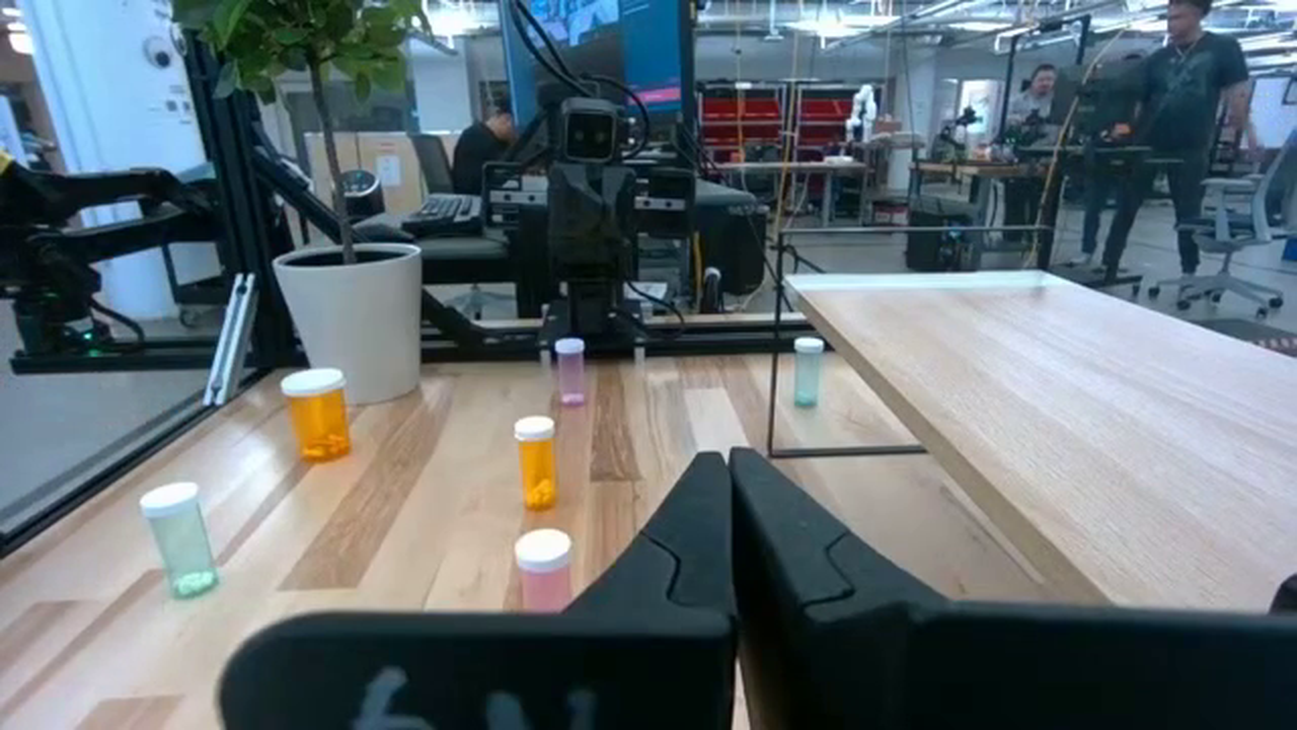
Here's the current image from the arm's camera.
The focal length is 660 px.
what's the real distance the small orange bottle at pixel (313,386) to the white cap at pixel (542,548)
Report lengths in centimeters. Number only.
30.0
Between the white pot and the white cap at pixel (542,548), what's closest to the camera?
white cap
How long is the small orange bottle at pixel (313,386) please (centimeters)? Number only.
7.3
